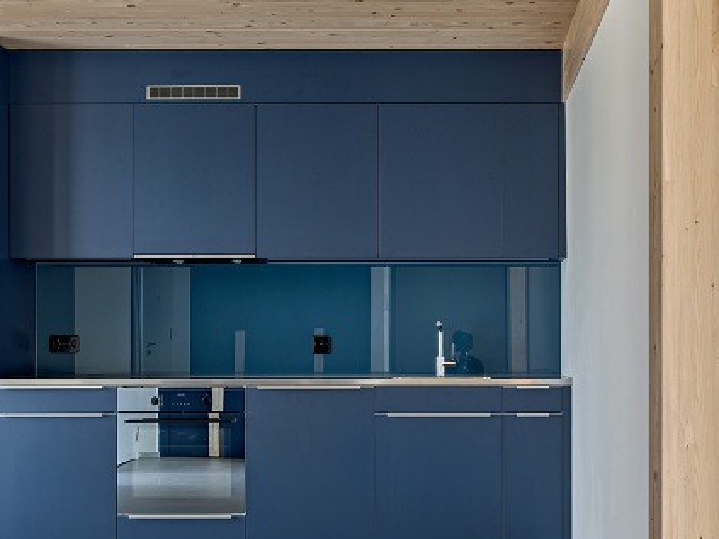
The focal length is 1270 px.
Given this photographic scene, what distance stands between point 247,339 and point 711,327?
156 inches

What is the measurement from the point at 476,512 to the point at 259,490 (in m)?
1.02

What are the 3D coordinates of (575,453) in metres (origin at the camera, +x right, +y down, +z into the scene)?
(0.98, 0.84, 5.69)

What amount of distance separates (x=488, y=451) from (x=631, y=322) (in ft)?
7.37

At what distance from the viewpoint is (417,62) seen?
623cm

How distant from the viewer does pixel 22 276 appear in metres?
6.56

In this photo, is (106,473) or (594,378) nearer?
(594,378)

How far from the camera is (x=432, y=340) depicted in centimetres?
657

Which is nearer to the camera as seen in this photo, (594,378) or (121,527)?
(594,378)

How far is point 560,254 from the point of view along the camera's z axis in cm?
615

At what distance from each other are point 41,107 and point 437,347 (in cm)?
228

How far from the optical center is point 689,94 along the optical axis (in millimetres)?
3012

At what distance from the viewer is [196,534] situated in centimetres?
604

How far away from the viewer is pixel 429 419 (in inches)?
235

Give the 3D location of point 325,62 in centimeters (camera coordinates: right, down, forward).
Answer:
(-16, -101, 626)

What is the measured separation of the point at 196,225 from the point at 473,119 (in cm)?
145

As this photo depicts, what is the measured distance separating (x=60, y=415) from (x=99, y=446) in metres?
0.23

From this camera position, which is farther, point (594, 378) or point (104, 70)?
point (104, 70)

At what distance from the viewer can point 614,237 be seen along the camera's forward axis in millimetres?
4175

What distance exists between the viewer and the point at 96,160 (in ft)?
20.9

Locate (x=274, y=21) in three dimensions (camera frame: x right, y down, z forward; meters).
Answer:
(-0.37, -1.10, 5.73)
